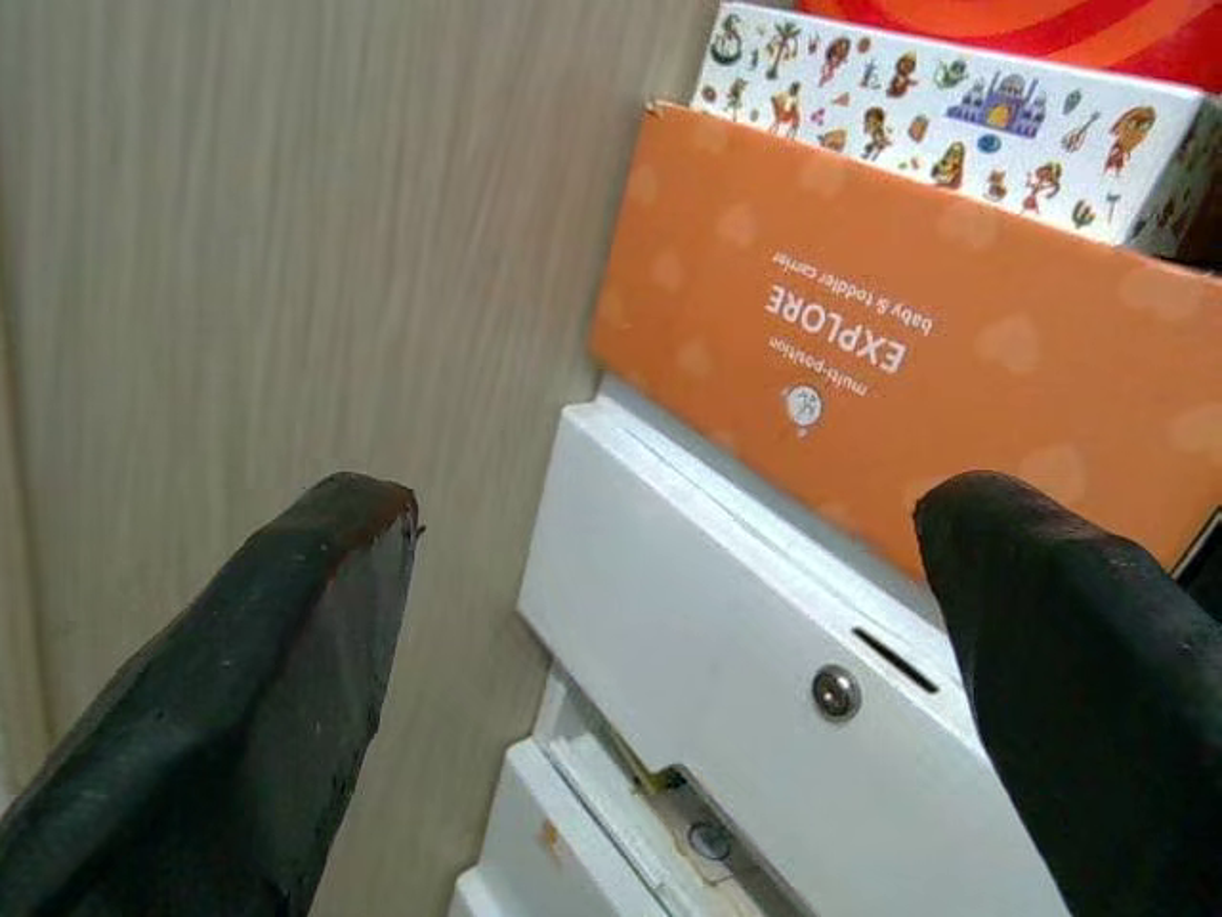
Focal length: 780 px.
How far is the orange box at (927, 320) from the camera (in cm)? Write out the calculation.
True span ~ 12.2 cm
Edges: (858, 534), (968, 198)
Span in pixels = sqrt((968 - 858)**2 + (534 - 198)**2) = 354 px
Distance = focal length * true span / span in pixels = 780 * 12.2 / 354 = 26.9 cm
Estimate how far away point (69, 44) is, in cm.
21.7
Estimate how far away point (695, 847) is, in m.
0.46
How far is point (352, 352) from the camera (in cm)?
31.8
